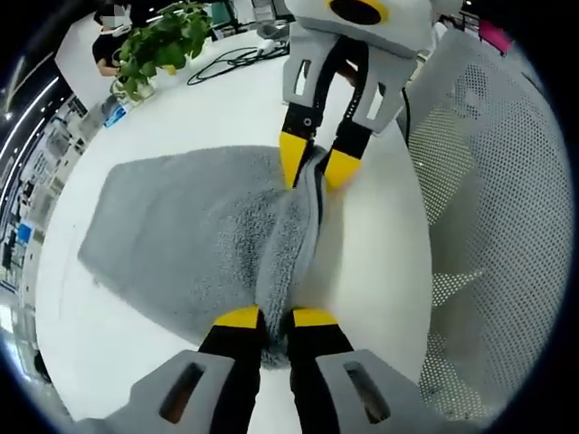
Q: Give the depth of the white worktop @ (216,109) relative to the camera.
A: Around 26.4cm.
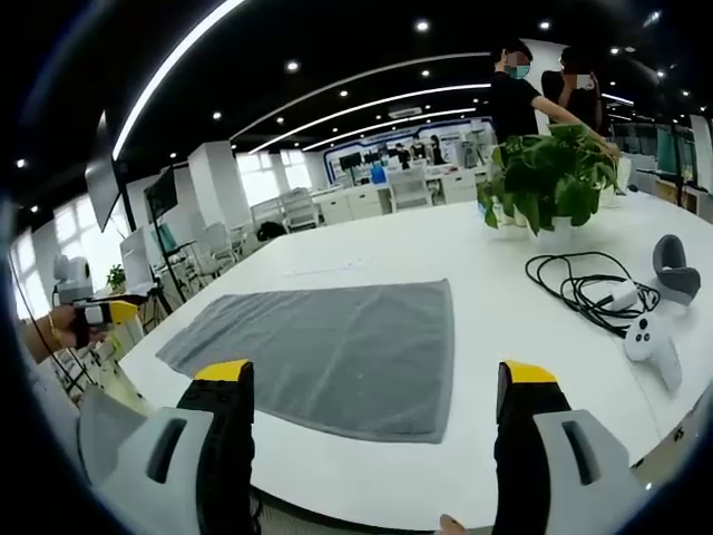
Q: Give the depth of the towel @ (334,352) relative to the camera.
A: Around 35.5cm.
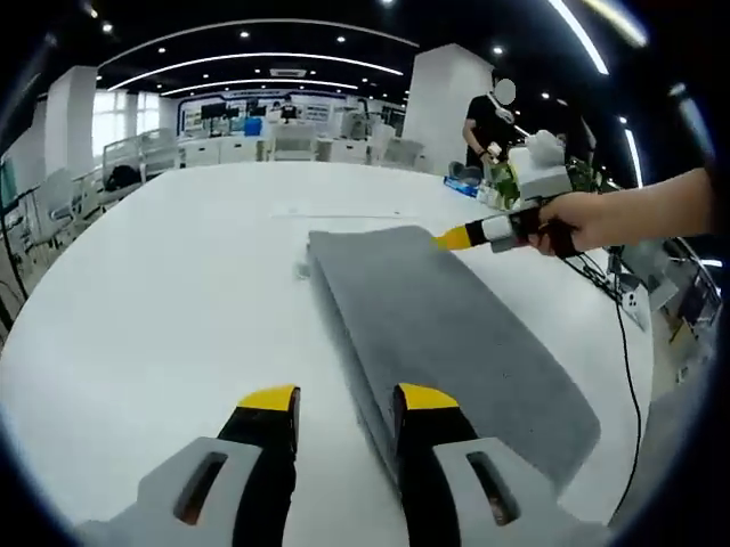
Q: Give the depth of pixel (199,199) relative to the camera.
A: Around 41.1cm.
